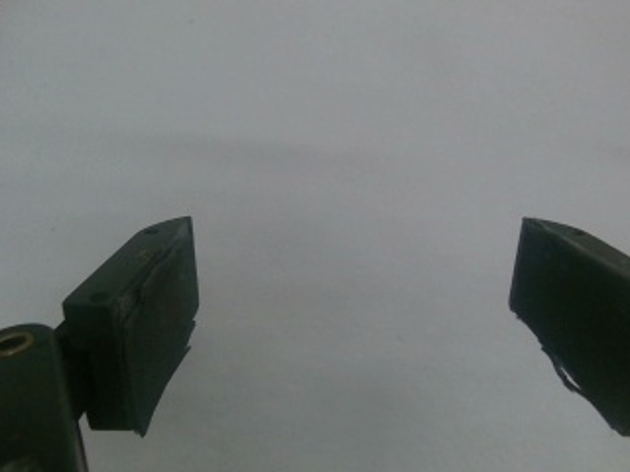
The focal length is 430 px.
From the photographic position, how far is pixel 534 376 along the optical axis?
142 millimetres

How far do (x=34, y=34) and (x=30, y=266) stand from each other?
0.11 m

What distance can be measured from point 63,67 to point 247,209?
0.323 feet

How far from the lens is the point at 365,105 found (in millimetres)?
193

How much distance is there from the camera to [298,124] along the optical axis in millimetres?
179

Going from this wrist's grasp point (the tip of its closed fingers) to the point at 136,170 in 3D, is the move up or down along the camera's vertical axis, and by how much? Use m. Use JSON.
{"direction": "up", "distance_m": 0.026}

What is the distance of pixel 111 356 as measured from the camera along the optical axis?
64mm

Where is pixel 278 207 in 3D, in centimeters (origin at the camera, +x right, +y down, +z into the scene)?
(-1.3, -1.0, 15.6)

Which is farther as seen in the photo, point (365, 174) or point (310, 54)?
point (310, 54)

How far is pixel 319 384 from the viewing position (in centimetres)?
12.7

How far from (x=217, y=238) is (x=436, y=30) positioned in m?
0.18

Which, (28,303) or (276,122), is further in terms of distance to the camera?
(276,122)

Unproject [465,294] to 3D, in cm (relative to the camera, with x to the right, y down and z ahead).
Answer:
(5.4, 2.1, 15.3)

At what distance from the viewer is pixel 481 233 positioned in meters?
0.17

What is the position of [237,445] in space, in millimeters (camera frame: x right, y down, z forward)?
(-21, 56, 114)

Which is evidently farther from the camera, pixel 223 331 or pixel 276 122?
pixel 276 122

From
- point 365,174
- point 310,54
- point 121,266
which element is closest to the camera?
point 121,266

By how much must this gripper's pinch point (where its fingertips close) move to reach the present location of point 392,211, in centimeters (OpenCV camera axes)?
(2.1, -1.2, 5.4)

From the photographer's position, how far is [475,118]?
204 mm

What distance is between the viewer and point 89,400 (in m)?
0.07

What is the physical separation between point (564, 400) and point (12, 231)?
0.19 m

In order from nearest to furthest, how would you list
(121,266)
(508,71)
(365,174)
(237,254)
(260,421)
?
(121,266) → (260,421) → (237,254) → (365,174) → (508,71)

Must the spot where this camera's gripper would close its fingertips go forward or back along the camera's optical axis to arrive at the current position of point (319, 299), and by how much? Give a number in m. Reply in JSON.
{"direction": "forward", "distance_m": 0.029}

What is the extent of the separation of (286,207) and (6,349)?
10.5 cm

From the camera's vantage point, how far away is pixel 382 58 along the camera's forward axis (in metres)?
0.21

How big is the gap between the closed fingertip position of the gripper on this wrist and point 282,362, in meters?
0.04
